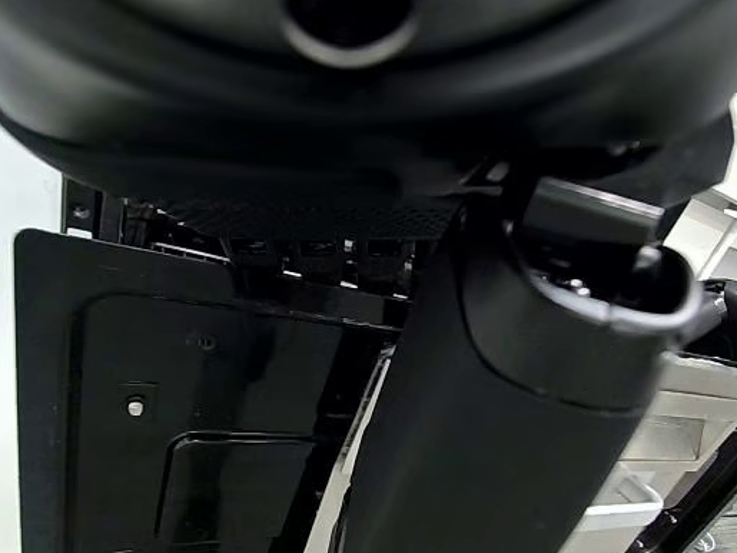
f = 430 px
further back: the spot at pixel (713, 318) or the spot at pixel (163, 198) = The spot at pixel (713, 318).
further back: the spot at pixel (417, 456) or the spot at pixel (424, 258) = The spot at pixel (424, 258).
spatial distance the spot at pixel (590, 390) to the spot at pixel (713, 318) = 36.0 cm.
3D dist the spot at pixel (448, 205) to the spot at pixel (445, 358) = 2.6 cm.
